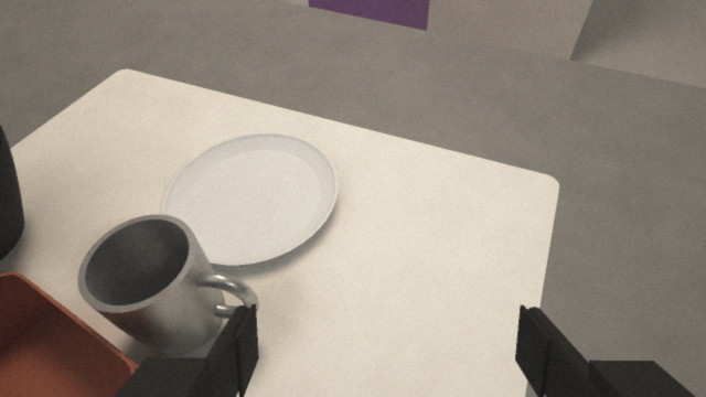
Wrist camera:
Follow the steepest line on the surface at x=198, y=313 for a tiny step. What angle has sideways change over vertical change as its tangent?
3°
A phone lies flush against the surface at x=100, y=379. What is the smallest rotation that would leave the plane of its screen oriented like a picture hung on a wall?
90°
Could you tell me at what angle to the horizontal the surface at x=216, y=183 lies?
0°
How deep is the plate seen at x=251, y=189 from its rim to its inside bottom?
0.4 inches
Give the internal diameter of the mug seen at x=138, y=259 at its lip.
2.5 inches
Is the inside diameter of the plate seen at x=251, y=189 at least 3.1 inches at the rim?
yes
